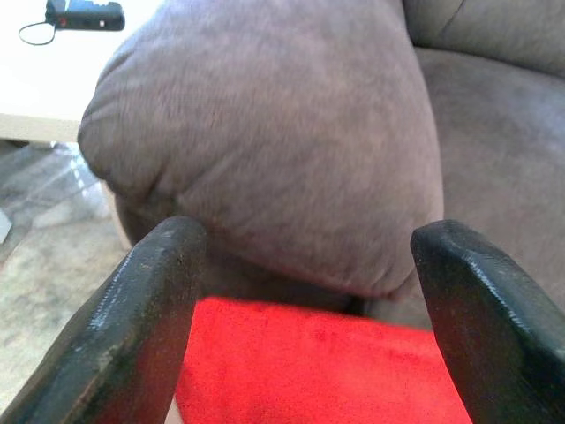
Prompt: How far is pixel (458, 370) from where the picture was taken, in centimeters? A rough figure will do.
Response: approximately 8 cm

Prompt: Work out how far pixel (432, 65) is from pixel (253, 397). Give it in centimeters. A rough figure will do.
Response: approximately 55 cm

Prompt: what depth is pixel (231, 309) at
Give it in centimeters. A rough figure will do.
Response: approximately 23 cm

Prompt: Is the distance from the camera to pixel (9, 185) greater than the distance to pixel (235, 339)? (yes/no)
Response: yes

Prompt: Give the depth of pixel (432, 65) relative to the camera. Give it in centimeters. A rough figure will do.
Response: approximately 56 cm

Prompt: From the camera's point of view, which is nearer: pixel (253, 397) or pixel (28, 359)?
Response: pixel (253, 397)

